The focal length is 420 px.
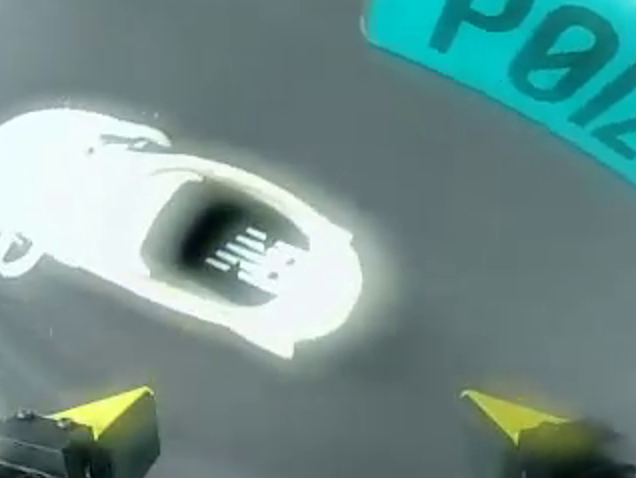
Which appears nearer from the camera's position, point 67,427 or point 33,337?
point 67,427

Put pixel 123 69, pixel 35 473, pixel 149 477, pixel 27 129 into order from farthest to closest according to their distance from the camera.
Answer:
pixel 123 69 > pixel 149 477 > pixel 27 129 > pixel 35 473

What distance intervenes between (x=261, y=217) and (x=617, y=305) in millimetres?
285

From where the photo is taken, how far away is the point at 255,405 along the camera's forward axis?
264 millimetres

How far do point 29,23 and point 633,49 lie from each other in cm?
50.6

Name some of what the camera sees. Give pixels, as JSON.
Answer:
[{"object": "shoe", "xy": [169, 231]}]

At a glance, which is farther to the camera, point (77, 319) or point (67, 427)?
point (77, 319)

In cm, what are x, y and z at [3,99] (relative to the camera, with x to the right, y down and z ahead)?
(-29.4, -13.3, 29.8)

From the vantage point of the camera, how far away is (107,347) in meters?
0.268

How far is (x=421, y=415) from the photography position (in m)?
0.264

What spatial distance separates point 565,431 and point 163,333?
10.08 inches

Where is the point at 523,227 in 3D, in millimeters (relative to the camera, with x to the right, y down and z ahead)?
(151, -9, 285)

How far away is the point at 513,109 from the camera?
29.7cm

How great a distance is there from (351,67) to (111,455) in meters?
0.295

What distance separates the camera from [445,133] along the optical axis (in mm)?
295

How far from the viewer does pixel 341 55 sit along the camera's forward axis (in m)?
0.304

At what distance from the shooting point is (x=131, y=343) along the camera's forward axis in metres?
0.268

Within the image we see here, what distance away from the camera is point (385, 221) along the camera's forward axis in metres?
0.284
